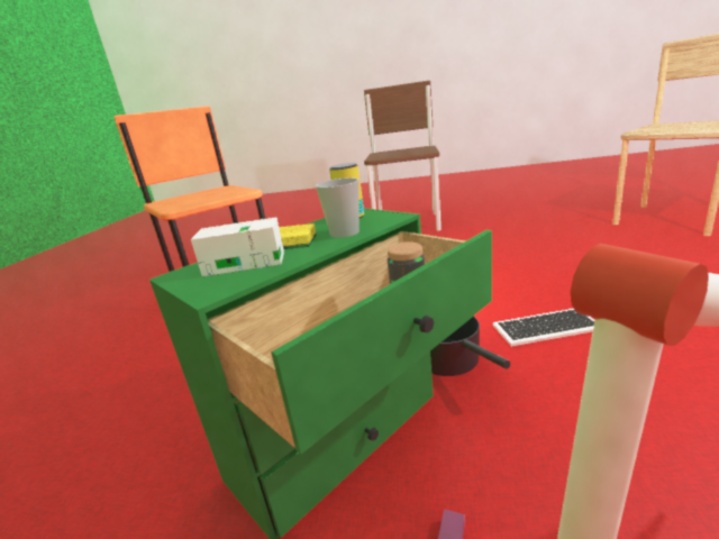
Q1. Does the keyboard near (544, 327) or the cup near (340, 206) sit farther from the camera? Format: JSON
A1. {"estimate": "keyboard"}

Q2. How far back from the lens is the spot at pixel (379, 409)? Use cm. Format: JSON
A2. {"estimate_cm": 88}

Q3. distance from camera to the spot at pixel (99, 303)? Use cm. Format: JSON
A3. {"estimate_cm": 199}

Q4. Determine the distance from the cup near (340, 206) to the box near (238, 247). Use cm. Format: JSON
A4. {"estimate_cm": 21}

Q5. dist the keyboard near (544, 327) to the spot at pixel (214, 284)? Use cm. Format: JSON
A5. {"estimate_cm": 105}

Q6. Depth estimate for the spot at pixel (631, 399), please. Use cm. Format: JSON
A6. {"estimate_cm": 34}

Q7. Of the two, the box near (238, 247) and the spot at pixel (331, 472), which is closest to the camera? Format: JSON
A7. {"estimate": "box near (238, 247)"}

